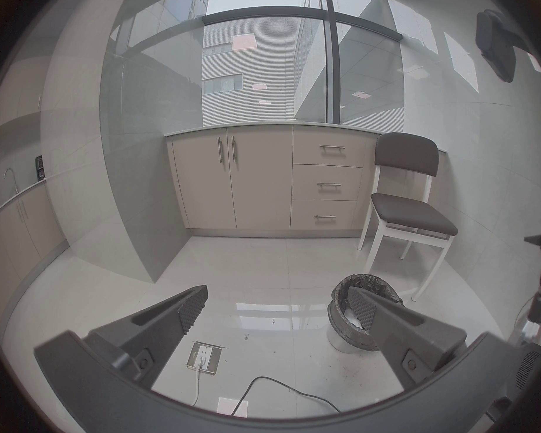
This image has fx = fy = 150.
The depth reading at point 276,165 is 86 cm.
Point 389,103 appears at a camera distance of 98 cm.
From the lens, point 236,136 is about 79 cm away.
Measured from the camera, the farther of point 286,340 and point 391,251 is point 391,251.
